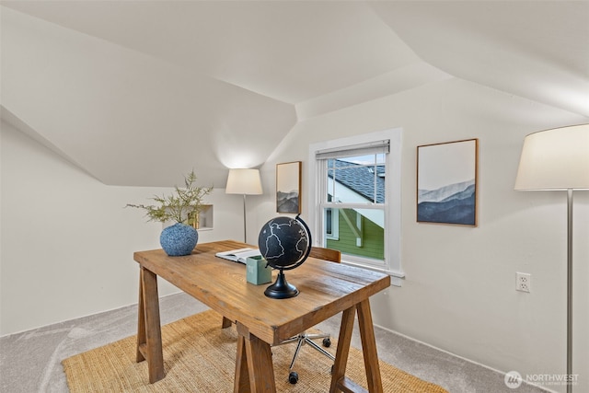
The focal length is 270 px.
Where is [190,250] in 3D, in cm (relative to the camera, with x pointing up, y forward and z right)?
(-37, 185, -72)

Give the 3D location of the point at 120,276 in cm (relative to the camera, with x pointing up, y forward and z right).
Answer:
(-88, 293, -191)

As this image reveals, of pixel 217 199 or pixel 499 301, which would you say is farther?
pixel 217 199

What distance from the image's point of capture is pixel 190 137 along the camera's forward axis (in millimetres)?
2836

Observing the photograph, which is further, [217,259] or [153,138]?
[153,138]

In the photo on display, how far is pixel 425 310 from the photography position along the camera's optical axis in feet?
7.14

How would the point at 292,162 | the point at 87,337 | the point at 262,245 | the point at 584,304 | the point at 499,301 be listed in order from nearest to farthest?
1. the point at 262,245
2. the point at 584,304
3. the point at 499,301
4. the point at 87,337
5. the point at 292,162

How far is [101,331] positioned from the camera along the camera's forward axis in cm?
241

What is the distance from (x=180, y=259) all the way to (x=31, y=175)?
1844 millimetres

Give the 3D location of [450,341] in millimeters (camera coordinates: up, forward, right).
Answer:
(-1110, 2045, 1191)

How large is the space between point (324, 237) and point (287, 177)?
865 mm

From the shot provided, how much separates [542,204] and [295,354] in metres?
1.87

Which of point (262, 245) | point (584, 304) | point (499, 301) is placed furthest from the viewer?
point (499, 301)

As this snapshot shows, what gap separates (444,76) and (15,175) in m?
3.67

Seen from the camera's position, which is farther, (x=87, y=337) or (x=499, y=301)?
(x=87, y=337)

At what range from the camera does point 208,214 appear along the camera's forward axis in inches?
146

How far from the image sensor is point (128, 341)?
2.22 meters

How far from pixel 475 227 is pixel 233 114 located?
2398 millimetres

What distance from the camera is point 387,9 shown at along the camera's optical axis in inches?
49.3

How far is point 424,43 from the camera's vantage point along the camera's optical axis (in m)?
1.45

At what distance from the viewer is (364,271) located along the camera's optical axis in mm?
1485

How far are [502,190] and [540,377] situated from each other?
1.19 metres

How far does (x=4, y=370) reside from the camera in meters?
1.87
